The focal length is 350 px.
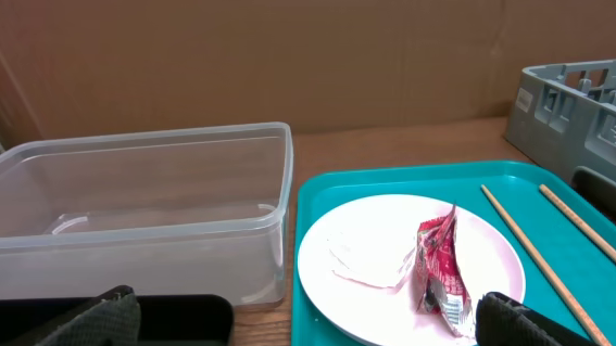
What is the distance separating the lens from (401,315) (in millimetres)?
270

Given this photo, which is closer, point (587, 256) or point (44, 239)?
point (44, 239)

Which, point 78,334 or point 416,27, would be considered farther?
point 416,27

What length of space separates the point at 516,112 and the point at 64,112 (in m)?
0.72

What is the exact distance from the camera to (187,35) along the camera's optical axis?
20.96 inches

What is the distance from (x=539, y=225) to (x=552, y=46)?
0.35 meters

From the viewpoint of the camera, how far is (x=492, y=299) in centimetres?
8.8

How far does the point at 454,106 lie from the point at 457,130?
0.160ft

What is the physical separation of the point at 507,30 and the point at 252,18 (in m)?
0.39

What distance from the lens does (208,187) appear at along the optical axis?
0.42 metres

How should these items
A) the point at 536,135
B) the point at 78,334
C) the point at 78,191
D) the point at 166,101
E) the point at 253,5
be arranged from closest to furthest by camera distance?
the point at 78,334, the point at 78,191, the point at 536,135, the point at 253,5, the point at 166,101

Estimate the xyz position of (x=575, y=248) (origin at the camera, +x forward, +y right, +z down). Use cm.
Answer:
(32.2, 24.8, 7.1)

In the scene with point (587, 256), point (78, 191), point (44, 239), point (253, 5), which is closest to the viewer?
point (44, 239)

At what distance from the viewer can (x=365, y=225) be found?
0.36 meters

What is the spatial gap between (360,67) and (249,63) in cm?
17.4

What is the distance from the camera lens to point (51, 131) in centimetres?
61.3

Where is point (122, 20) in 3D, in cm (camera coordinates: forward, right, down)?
(52.1, -27.3, -22.5)

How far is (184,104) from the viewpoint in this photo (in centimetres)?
58.6

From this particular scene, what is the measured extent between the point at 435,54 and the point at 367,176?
0.25 metres

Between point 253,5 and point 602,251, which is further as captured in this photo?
point 253,5

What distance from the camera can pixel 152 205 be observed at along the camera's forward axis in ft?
1.41

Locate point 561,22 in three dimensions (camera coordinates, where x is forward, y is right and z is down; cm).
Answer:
(53.7, 38.6, -23.0)

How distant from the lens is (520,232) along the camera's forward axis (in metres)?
0.34
